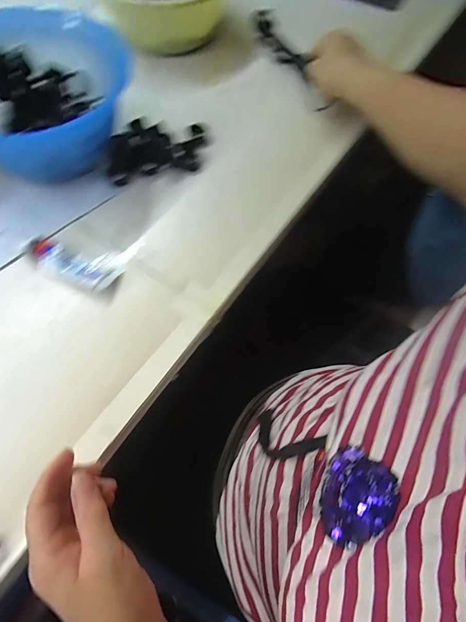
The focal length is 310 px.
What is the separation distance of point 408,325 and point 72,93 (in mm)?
763

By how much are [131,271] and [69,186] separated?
0.492 feet

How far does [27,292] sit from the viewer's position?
1.072 ft

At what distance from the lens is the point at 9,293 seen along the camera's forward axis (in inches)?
12.77

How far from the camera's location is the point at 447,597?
159 millimetres

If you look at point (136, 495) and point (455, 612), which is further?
point (136, 495)

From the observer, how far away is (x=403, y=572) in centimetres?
17.7

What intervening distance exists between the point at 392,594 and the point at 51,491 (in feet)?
0.727

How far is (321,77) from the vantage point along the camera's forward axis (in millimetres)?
513

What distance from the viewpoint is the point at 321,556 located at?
209 millimetres

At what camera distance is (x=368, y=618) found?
0.559ft

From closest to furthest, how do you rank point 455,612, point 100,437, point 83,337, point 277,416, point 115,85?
point 455,612
point 100,437
point 83,337
point 277,416
point 115,85

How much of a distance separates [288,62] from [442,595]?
26.50 inches

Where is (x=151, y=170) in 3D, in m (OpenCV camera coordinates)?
(-0.116, -0.184, 0.438)

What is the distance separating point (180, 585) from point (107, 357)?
0.374 m

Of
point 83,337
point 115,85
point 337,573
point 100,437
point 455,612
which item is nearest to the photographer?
point 455,612

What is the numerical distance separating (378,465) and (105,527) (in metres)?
0.202

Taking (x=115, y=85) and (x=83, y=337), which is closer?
(x=83, y=337)

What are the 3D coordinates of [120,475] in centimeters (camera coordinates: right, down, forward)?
(-16.0, 23.5, 39.2)

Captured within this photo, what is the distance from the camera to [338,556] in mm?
205

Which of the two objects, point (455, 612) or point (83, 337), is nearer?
point (455, 612)

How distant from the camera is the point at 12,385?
0.284 meters

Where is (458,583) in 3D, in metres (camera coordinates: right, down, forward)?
(0.118, 0.145, 0.158)
